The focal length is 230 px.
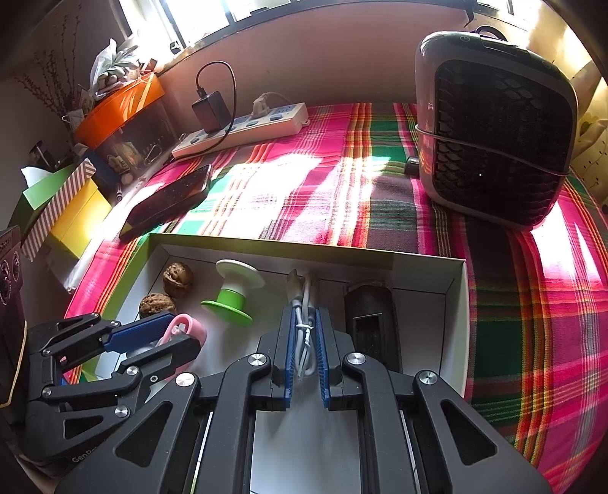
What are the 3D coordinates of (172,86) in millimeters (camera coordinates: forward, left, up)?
(405, 327, 424)

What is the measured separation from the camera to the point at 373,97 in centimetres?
34.5

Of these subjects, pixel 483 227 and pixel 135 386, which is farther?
pixel 483 227

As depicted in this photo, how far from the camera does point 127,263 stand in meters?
0.234

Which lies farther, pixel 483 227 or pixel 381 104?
pixel 381 104

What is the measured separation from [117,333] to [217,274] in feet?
0.299

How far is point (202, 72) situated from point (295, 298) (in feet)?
1.801

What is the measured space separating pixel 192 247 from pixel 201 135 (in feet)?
0.971

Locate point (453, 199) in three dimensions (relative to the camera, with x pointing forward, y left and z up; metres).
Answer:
(0.136, -0.106, 0.039)

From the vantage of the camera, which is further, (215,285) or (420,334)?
(215,285)

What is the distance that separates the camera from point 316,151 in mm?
253

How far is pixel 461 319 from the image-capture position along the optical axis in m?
0.084

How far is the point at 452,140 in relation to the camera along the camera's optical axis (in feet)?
0.349

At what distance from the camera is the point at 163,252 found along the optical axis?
20.0cm

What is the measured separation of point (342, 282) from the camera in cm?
14.2

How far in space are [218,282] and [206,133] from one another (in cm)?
32.1

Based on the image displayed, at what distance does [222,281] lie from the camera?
17.0 cm
